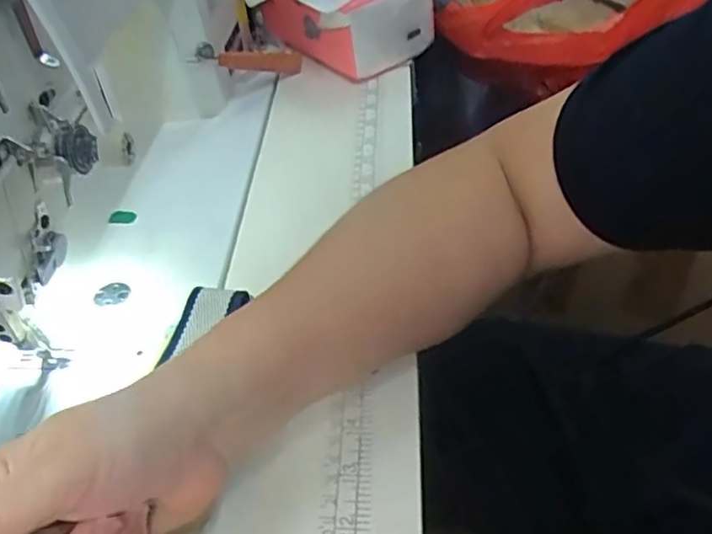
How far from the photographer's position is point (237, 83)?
1.901 feet

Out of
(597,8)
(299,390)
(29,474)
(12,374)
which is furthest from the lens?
(597,8)

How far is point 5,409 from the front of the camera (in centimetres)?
33.8

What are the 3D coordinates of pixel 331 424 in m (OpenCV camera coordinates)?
(-0.012, 0.079, 0.318)

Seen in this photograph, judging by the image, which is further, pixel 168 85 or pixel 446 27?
pixel 446 27

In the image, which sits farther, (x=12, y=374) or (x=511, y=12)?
(x=511, y=12)

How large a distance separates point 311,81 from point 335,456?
375mm

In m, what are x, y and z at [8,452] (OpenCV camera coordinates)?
(-0.128, 0.069, 0.227)

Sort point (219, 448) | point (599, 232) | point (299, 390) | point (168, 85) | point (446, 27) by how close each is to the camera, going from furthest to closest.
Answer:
1. point (446, 27)
2. point (168, 85)
3. point (599, 232)
4. point (299, 390)
5. point (219, 448)

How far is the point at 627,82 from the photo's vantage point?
0.996ft

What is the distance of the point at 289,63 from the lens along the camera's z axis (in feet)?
1.882

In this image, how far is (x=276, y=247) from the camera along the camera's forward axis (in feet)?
1.765

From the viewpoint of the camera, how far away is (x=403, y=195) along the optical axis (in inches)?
12.78

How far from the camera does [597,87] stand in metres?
0.306

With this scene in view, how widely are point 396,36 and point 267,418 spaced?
0.394 meters

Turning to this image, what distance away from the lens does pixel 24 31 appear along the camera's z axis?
270mm

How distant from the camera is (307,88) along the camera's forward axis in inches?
22.38

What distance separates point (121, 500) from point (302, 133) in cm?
33.1

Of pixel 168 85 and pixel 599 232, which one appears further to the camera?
pixel 168 85

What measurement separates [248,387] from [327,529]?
0.247 feet

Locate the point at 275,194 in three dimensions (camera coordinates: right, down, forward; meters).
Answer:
(-0.063, -0.057, 0.500)

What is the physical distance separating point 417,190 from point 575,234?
84mm

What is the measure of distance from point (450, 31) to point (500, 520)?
1.448ft
